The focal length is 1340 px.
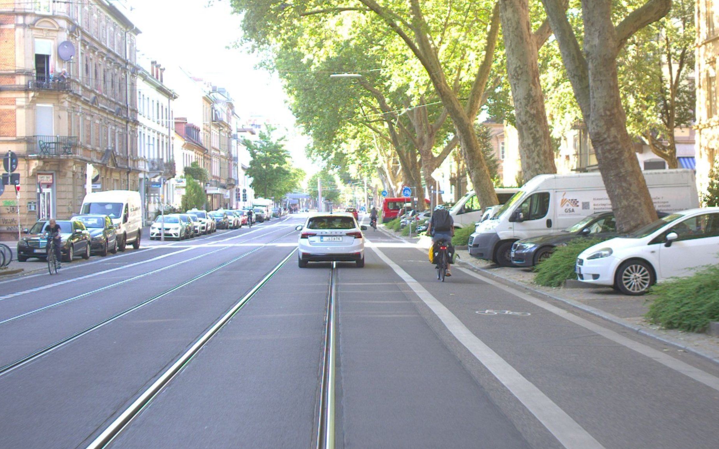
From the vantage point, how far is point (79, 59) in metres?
74.9

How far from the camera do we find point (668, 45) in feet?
212

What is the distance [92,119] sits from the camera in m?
79.6

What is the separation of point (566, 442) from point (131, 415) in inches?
127

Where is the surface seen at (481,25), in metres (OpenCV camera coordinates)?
(4.75, -7.69, 52.16)

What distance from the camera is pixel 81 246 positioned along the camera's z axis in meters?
44.6

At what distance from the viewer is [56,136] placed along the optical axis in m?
74.6

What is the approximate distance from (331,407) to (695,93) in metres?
60.7

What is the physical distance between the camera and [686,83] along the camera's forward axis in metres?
65.1

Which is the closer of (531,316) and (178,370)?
(178,370)

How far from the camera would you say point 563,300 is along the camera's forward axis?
2350cm

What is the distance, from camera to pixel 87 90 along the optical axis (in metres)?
77.1

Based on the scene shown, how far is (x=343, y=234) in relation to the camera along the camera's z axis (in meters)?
33.6

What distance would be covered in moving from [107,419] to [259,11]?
36937mm

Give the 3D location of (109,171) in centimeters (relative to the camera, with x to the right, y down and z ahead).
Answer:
(-1484, -312, 7955)

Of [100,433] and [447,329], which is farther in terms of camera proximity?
[447,329]

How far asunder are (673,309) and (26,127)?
60.7 meters

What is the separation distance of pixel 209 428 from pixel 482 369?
4194 millimetres

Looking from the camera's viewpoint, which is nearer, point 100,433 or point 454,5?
point 100,433

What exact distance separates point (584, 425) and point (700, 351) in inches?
219

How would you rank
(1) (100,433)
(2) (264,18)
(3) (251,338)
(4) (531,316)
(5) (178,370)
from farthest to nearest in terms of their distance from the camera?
(2) (264,18)
(4) (531,316)
(3) (251,338)
(5) (178,370)
(1) (100,433)

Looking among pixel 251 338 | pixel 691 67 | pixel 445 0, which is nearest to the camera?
pixel 251 338

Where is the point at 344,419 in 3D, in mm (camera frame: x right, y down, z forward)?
(-106, 1394, 9642)
